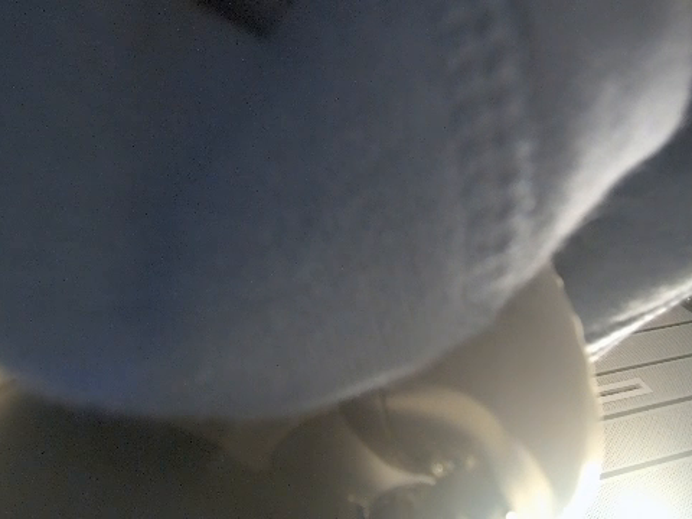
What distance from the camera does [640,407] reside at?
4.497ft

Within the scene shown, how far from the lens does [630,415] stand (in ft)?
4.42

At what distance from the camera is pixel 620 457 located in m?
1.23

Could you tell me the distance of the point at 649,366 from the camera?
1519 millimetres

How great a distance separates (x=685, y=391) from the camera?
1409 millimetres

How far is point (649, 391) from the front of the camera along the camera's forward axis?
142.3cm

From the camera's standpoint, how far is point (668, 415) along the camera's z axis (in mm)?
1332

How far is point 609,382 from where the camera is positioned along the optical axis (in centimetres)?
147.1
